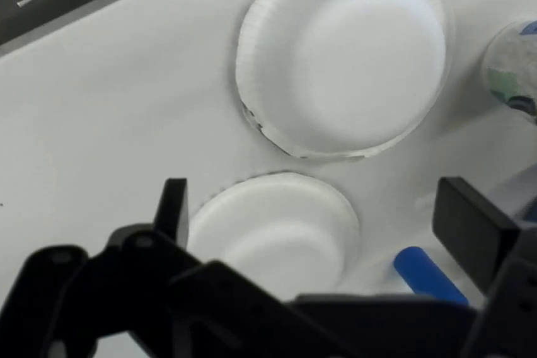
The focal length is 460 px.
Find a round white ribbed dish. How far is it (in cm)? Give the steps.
Location: (343, 57)
Endpoints: (237, 49), (447, 49)
Apparent size = 447 − 237 = 210 px
Actual size ≈ 13.0 cm
Depth = focal length × actual size ÷ apparent size = 460 × 13.0 ÷ 210 = 28.5 cm
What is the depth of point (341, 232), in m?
0.363
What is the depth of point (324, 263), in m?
0.341
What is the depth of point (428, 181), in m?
0.385
